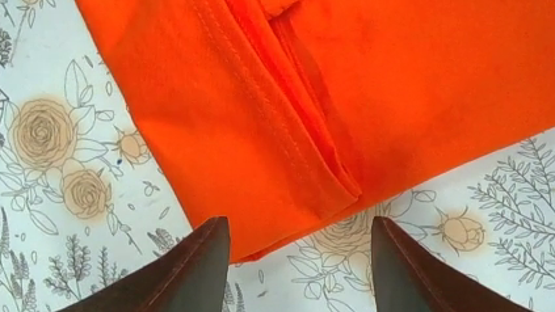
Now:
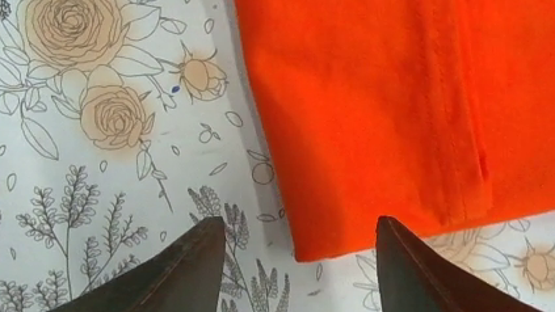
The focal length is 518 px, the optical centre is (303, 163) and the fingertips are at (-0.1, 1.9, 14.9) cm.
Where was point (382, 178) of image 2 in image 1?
[258, 191]
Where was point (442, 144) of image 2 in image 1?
[291, 153]
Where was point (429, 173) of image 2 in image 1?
[291, 178]
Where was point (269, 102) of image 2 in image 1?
[160, 155]
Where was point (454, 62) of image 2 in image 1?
[270, 86]
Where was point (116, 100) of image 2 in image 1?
[83, 181]
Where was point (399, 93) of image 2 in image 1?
[245, 122]
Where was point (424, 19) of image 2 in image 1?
[231, 60]
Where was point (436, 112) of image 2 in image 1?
[276, 128]
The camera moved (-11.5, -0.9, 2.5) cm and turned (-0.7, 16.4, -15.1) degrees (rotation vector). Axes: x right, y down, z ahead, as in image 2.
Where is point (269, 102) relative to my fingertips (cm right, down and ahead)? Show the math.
In image 1: (160, 155)
Lens distortion: small
Corrected for the turn = (160, 155) rotated by (0.7, -16.4, 15.1) degrees = (-7, 84)
Shift in x = -7 - 269 = -276 px
Pixels from centre = -7 - 303 = -310 px
Depth = (focal length · move right - pixels from centre · move ahead) / shift = (518 · (-11.5) - (-310) · 2.5) / (-276) = (-5957 - (-775)) / (-276) = -5182 / (-276) = 18.8 cm
Right of the camera = (x - centre x) · depth / focal length = (269 - 303) · 18.8 / 518 = -1.2 cm
Down from the camera = (y - centre y) · depth / focal length = (102 - 163) · 18.8 / 518 = -2.2 cm
From the fingertips = (right, down, depth) - fingertips = (-1.2, -2.2, 18.8) - (-0.1, 1.9, 14.9) = (-1.1, -4.1, 3.9) cm
Between the fingers? no
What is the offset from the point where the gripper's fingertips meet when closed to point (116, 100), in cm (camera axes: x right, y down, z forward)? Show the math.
In image 1: (83, 181)
Lens distortion: small
Corrected for the turn = (83, 181) rotated by (0.7, -16.4, 15.1) degrees = (-116, 86)
Shift in x = -116 - 116 = -232 px
Pixels from centre = -116 - 303 = -419 px
Depth = (focal length · move right - pixels from centre · move ahead) / shift = (518 · (-11.5) - (-419) · 2.5) / (-232) = (-5957 - (-1047.5)) / (-232) = -4909.5 / (-232) = 21.2 cm
Right of the camera = (x - centre x) · depth / focal length = (116 - 303) · 21.2 / 518 = -7.7 cm
Down from the camera = (y - centre y) · depth / focal length = (100 - 163) · 21.2 / 518 = -2.6 cm
From the fingertips = (right, down, depth) - fingertips = (-7.7, -2.6, 21.2) - (-0.1, 1.9, 14.9) = (-7.6, -4.5, 6.3) cm
Between the fingers? no
